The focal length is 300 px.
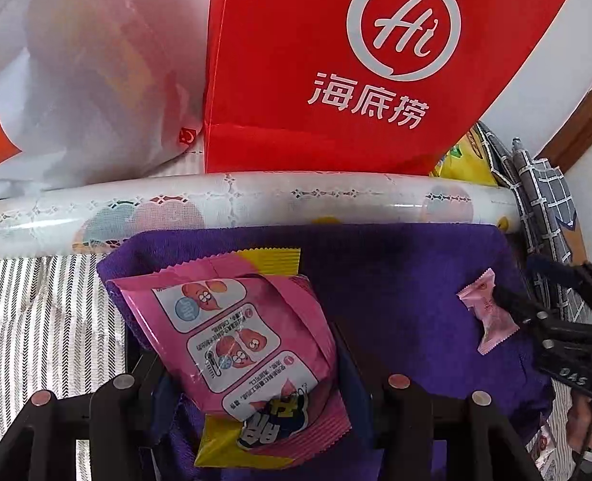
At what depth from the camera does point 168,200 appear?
6.03 inches

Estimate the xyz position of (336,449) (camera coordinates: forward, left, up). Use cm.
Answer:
(14.2, -2.8, -12.2)

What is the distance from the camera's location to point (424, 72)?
17.0cm

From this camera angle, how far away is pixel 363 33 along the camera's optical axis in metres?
0.144

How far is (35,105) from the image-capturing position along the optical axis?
90 mm

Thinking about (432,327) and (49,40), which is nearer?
(49,40)

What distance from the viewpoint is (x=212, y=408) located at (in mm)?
77

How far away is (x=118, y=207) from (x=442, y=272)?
0.249 meters

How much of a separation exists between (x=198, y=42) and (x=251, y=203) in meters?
0.172

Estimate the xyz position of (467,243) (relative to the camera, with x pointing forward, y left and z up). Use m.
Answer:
(0.243, -0.162, -0.001)

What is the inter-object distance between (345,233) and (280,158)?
79 mm

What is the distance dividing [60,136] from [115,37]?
0.214 feet

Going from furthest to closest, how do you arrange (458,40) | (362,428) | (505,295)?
(505,295) > (458,40) > (362,428)

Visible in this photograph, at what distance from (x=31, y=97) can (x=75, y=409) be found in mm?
138

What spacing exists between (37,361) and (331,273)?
203 mm

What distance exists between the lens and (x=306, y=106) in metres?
0.189

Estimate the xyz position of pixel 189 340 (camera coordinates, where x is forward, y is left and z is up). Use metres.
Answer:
(0.082, 0.032, -0.031)

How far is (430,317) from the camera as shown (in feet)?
0.690

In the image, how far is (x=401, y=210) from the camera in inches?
8.40

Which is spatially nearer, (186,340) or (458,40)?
(186,340)

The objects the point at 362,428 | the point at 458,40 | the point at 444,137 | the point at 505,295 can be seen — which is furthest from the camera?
the point at 444,137

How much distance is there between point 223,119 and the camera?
0.609 feet

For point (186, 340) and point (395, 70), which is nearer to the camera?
point (186, 340)
